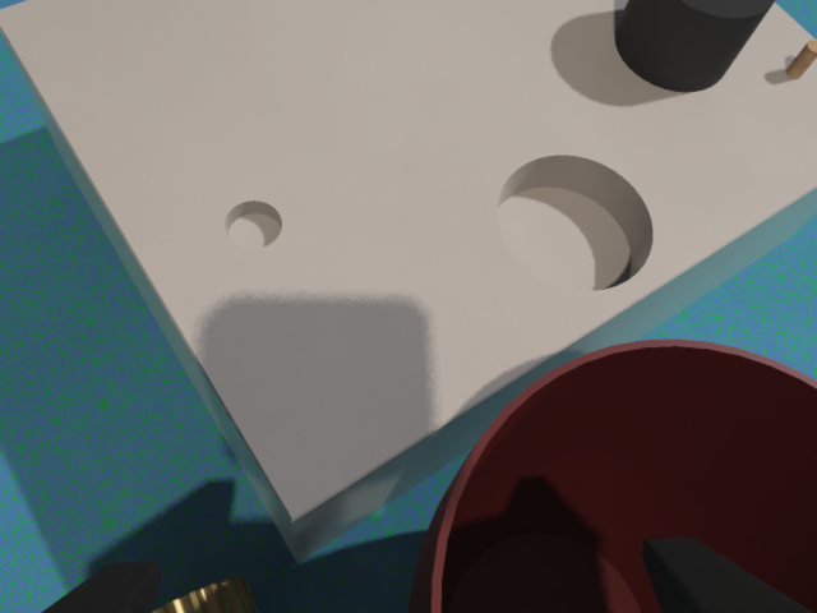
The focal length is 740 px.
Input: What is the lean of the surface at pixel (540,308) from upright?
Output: about 90 degrees
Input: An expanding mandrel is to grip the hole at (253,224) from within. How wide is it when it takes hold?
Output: about 1.3 cm
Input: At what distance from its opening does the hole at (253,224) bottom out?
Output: about 0.5 cm
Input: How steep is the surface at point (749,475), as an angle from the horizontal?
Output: about 86 degrees
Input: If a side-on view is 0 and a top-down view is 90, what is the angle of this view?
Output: about 63 degrees
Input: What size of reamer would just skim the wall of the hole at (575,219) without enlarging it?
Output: about 3.9 cm
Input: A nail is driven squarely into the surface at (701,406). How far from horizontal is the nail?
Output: about 1 degree
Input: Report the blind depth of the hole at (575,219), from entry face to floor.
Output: about 1.4 cm
